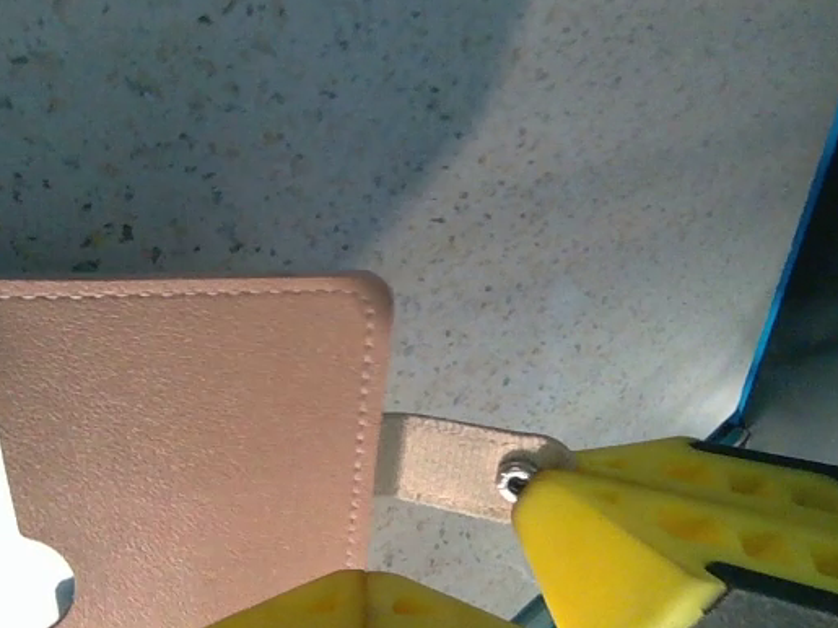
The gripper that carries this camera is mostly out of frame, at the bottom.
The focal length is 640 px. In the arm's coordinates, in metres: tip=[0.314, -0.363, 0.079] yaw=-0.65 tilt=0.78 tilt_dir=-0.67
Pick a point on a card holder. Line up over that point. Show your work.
Card holder: pixel (176, 456)
Where the gripper would land: (268, 529)
Error right in the image ≈ -0.009 m
Error up in the image ≈ 0.016 m
Image right, in the arm's axes = (cos(yaw), sin(yaw)) = (cos(-0.65), sin(-0.65)) = (0.796, -0.605)
Image up, in the arm's axes = (-sin(yaw), cos(yaw)) = (0.605, 0.796)
Move = error right × image right + error up × image up = -0.009 × (0.796, -0.605) + 0.016 × (0.605, 0.796) = (0.003, 0.018) m
Target = tip + move = (0.314, -0.363) + (0.003, 0.018) = (0.317, -0.345) m
Distance to move = √(0.003² + 0.018²) = 0.018 m
Lined up to begin with (within 0.02 m)? 0.018 < 0.02, so yes
